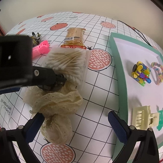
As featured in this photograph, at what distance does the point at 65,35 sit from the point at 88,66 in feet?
0.447

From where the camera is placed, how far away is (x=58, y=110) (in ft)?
0.287

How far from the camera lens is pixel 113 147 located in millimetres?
90

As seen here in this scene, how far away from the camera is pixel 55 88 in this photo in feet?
0.345

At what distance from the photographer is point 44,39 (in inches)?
7.90

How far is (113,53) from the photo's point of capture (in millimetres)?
161

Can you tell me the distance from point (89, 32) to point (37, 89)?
0.220 meters

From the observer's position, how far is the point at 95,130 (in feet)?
0.349

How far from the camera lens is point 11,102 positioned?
12.1 cm

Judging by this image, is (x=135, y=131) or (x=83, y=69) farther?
(x=83, y=69)

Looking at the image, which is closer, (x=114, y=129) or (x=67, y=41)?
(x=114, y=129)

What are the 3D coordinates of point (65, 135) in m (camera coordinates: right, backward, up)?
(-0.020, -0.081, -0.070)

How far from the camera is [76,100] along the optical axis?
0.335ft

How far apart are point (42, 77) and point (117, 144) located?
0.482 feet

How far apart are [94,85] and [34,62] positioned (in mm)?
153

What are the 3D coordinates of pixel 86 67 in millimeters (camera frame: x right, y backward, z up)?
(9, -147, 27)

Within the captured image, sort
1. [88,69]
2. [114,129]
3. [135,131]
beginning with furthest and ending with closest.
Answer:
[88,69] > [114,129] > [135,131]
